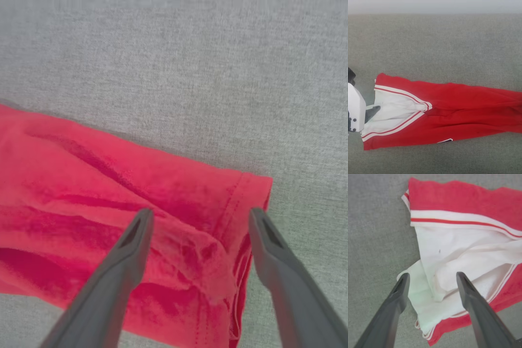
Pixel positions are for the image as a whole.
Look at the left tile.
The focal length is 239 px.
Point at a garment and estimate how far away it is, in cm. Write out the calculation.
Pixel: (31, 193)
Opposite edges: (39, 298), (85, 126)
Span in pixels = √((85 − 39)² + (298 − 126)²) = 178 px
True span ≈ 11.0 cm
Depth = focal length × true span ÷ span in pixels = 239 × 11.0 ÷ 178 = 14.8 cm
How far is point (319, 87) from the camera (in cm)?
15.2
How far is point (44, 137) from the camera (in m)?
0.15
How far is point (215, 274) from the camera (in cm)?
11.9
